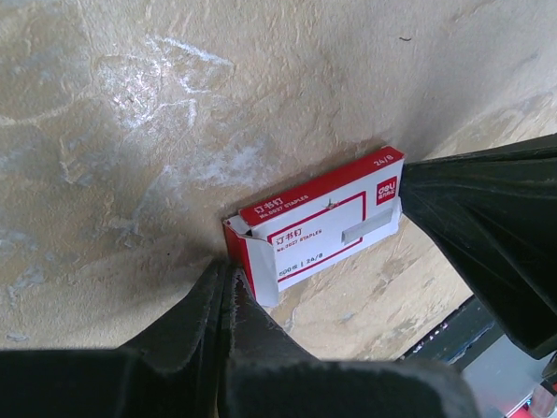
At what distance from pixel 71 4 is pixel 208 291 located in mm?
77

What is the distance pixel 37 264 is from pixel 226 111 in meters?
0.069

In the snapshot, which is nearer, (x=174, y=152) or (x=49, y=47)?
(x=49, y=47)

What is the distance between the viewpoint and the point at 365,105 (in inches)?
5.76

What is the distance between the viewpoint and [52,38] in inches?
3.25

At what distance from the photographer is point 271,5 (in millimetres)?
107

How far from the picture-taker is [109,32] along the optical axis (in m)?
0.088

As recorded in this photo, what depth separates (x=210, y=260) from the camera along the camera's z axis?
14.5 cm

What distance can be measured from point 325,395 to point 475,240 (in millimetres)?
132

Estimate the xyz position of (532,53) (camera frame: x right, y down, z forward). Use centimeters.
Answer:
(11.3, -7.0, 18.7)

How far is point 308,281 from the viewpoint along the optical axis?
0.187m

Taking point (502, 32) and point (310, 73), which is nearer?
point (310, 73)

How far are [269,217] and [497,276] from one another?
0.277 feet

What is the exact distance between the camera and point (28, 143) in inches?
3.57

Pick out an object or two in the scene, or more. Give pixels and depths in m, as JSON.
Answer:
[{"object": "staple box", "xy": [317, 223], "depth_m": 0.148}]

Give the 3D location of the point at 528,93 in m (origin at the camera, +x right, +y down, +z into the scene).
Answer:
(0.122, -0.057, 0.204)

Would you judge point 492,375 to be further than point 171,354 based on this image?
Yes

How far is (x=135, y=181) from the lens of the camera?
0.111 m
